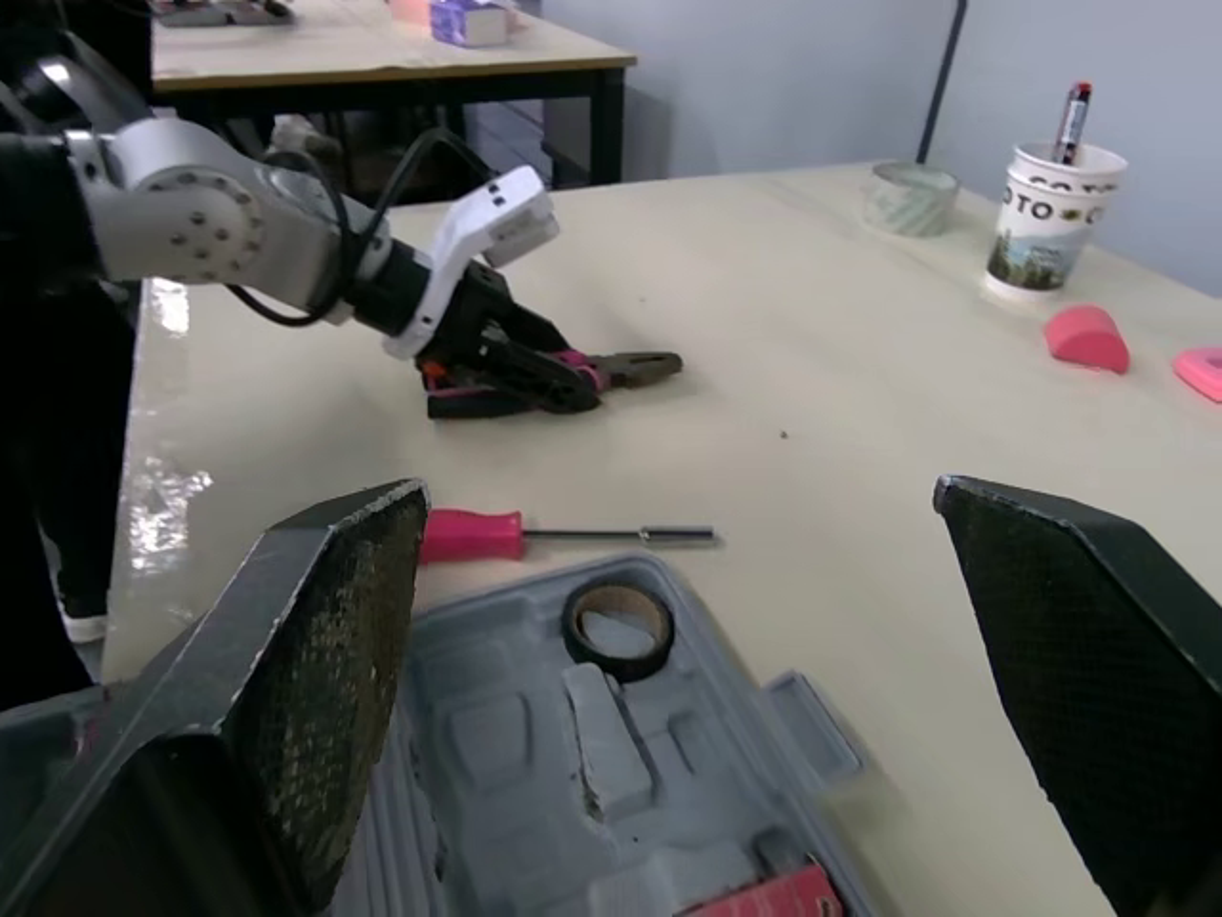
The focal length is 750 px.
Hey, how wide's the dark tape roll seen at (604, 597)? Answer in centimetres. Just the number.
4
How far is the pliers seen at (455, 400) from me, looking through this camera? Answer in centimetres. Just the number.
41
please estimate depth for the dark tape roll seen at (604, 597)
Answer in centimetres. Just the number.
31
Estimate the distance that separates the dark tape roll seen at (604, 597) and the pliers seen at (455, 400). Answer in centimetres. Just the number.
16
